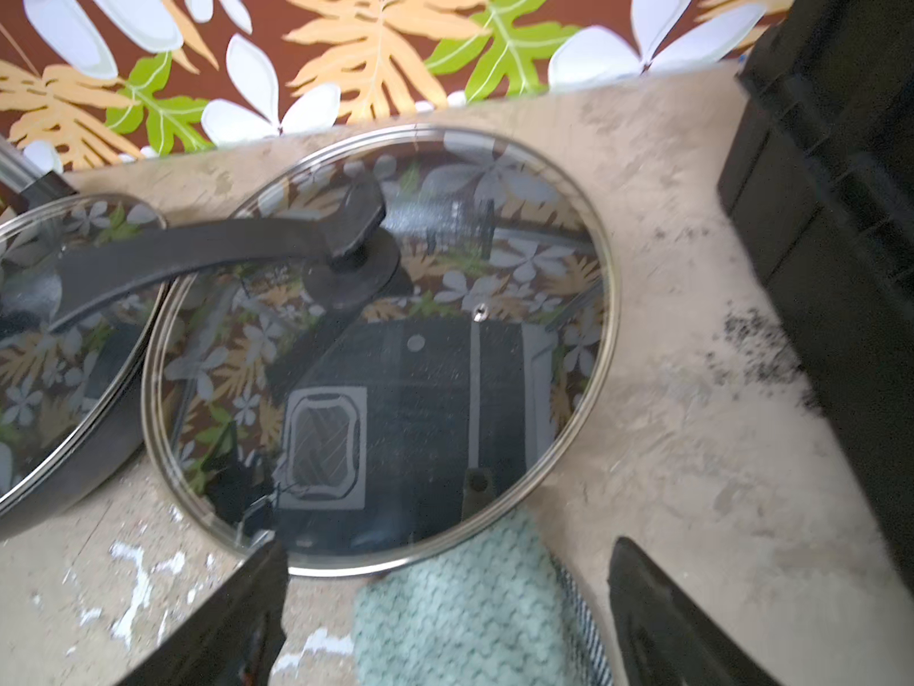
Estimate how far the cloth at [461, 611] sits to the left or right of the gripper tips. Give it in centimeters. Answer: Just about 0.9 centimetres to the right.
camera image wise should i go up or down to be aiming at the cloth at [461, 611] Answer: Go down to aim at the cloth at [461, 611].
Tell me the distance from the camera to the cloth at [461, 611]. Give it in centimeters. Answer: Maybe 20.8 centimetres.
